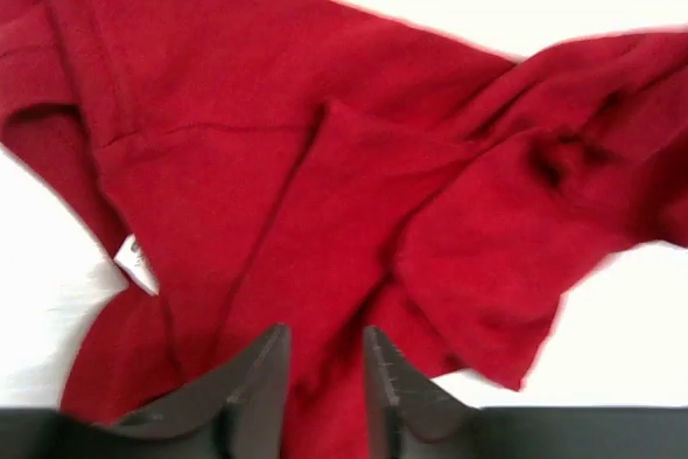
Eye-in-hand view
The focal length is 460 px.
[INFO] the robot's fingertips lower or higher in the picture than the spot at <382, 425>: higher
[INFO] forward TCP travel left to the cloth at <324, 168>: 10.6 centimetres
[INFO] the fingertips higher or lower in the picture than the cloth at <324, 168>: lower
